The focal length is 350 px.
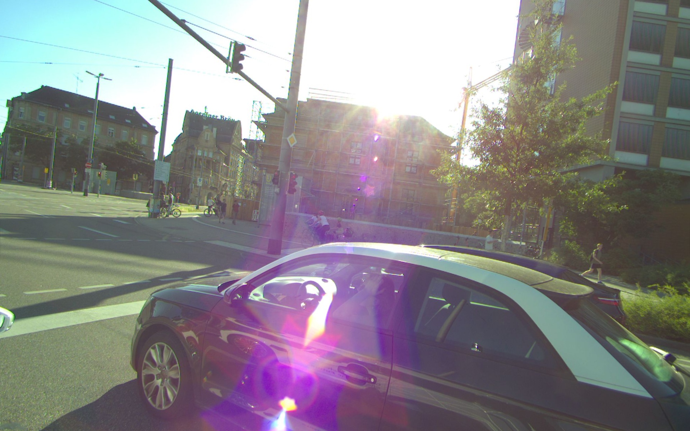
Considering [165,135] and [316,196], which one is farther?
[316,196]

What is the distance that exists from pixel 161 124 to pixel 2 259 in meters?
19.3

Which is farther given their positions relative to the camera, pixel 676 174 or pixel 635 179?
pixel 635 179

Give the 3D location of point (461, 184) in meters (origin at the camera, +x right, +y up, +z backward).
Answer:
(3.40, 1.18, -10.53)

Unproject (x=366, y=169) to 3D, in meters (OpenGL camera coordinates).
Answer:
(2.08, 5.65, -37.25)

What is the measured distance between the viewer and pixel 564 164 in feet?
30.3

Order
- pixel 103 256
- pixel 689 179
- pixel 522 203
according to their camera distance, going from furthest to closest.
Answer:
pixel 689 179, pixel 522 203, pixel 103 256

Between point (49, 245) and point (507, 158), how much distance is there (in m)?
12.0

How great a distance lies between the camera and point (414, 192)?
38.2 metres

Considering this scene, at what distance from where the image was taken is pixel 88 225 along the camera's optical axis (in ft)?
50.7

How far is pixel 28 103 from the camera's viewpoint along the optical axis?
2716 inches

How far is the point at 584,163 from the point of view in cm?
950

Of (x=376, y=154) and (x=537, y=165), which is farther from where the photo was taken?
(x=376, y=154)

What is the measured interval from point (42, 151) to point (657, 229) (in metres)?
86.3

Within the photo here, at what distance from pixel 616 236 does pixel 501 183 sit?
2148 centimetres

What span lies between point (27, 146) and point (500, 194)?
81.2m

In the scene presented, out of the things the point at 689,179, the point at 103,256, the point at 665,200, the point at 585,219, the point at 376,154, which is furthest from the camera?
the point at 376,154

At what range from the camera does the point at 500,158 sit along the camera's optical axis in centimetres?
934

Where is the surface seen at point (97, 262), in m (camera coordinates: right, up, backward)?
(-5.48, -0.79, -7.82)

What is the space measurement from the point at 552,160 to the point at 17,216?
19.7 m

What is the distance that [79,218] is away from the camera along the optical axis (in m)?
17.8

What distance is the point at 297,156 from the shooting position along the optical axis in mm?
38309

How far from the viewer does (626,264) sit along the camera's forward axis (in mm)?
21668
